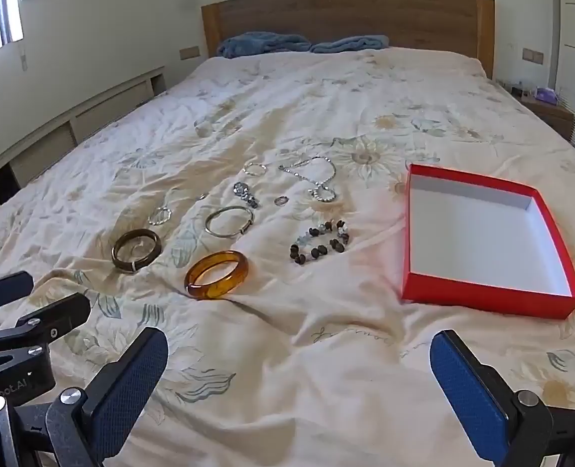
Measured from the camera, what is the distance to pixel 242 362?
244 millimetres

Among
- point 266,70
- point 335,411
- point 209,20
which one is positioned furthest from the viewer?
point 209,20

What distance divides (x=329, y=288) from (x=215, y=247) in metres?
0.159

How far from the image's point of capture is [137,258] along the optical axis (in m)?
0.385

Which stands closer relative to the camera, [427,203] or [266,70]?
[427,203]

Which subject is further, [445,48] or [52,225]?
[445,48]

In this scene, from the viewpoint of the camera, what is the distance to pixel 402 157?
49.4cm

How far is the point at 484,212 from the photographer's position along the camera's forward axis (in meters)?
0.365

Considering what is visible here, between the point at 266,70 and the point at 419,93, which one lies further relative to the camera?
the point at 266,70

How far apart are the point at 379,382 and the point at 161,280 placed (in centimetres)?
26.2

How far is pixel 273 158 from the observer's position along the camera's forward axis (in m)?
0.562

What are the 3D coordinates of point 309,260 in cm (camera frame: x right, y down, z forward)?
(2.5, 3.1, 34.9)

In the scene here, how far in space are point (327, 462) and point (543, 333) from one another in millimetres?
238

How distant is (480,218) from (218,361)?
36.1 cm

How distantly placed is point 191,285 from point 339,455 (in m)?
0.227

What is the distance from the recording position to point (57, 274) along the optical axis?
0.330 m

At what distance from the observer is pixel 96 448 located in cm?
5.1

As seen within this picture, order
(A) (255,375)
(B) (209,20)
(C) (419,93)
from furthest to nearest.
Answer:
(B) (209,20) > (C) (419,93) > (A) (255,375)

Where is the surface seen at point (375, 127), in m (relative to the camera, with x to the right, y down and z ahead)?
(0.191, -0.233, 0.628)

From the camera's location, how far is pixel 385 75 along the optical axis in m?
1.105

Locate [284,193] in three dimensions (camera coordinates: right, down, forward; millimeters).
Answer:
(-5, -60, 466)

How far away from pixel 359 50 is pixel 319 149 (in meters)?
1.095

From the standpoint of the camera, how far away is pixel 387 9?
1403mm
